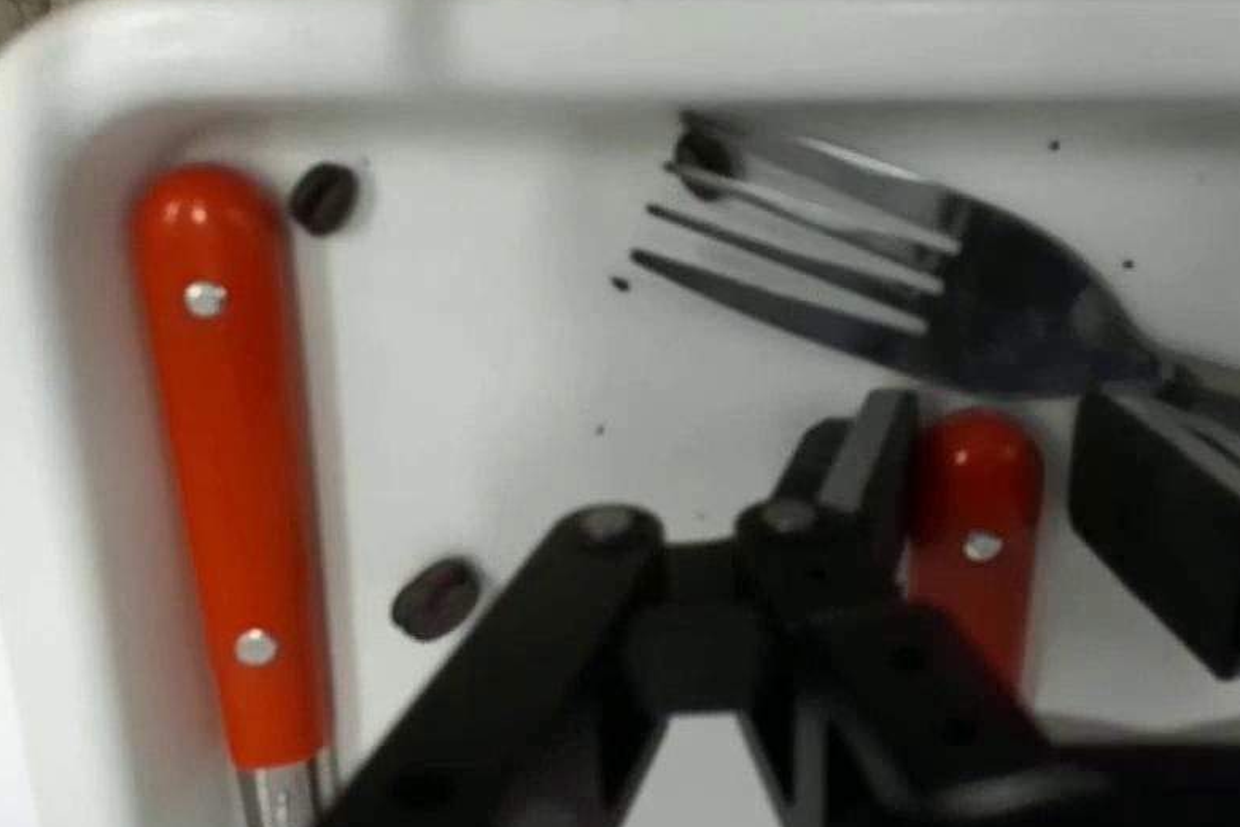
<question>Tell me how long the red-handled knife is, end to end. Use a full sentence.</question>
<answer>The physical length of the red-handled knife comes to roughly 85 millimeters.</answer>
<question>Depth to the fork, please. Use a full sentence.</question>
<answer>In camera coordinates, the fork has a depth of 153 millimeters.</answer>
